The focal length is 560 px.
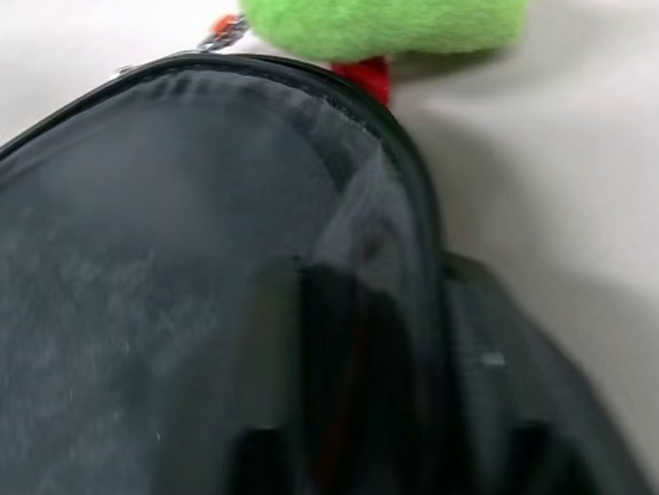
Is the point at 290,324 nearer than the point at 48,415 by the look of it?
Yes

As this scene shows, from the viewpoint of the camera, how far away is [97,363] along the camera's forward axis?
0.399ft

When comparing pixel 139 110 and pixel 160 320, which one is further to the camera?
pixel 139 110

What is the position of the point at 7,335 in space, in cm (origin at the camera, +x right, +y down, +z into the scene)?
(-8.2, 2.3, 13.8)

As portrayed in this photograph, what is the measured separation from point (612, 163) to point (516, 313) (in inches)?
2.40

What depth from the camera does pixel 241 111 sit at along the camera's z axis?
0.457 ft

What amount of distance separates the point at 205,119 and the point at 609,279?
0.10 m

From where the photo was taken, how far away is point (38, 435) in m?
0.12

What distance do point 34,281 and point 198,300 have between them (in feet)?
0.19

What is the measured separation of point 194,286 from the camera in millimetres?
122

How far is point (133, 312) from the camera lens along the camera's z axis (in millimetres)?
125

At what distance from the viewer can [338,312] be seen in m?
0.09

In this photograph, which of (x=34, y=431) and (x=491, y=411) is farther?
(x=34, y=431)

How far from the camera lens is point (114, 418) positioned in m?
0.11

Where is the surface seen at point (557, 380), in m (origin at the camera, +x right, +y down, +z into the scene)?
(0.027, 0.016, 0.067)

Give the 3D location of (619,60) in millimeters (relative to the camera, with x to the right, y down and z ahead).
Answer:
(68, -44, 130)

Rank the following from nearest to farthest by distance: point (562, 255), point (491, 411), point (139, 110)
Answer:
point (491, 411) → point (562, 255) → point (139, 110)

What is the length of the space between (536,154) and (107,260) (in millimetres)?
106

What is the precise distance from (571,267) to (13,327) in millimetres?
132

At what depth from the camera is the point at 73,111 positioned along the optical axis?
0.19 m

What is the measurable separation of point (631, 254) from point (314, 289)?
61 mm

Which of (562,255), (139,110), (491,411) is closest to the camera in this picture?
(491,411)

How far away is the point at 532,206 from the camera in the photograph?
0.12 m
